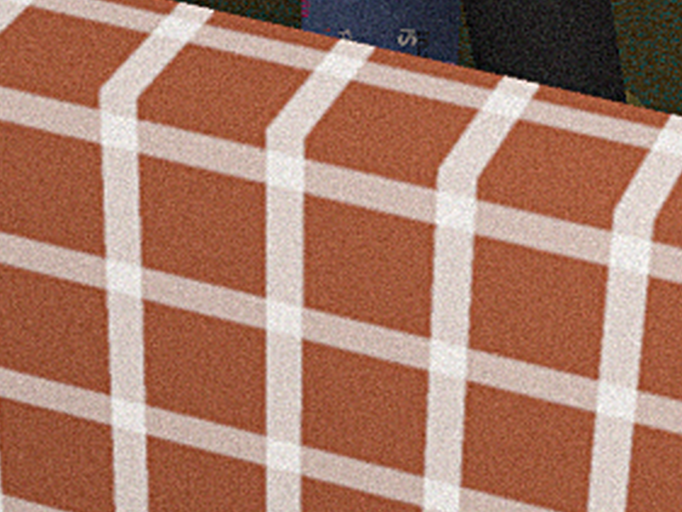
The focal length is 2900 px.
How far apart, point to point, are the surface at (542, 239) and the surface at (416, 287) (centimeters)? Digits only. 1.6
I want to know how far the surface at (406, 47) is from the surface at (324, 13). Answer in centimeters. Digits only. 3.5
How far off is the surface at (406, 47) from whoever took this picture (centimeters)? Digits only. 113.3
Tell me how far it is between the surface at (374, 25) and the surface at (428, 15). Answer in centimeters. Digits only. 2.1
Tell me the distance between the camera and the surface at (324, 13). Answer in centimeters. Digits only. 112.5
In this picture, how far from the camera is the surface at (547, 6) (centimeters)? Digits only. 95.8
